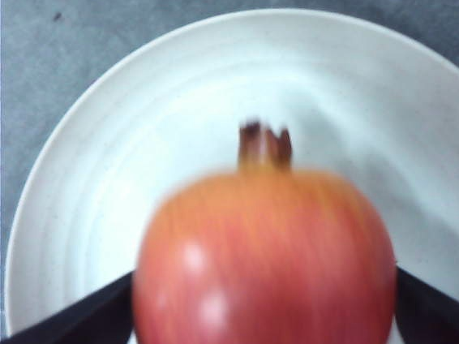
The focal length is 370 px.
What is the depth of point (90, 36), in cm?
17.5
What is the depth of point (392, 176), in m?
0.143
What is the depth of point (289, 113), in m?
0.148
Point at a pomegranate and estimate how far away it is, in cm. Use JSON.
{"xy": [265, 274], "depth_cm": 8.1}
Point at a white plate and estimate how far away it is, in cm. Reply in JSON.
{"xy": [377, 111], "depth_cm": 14.3}
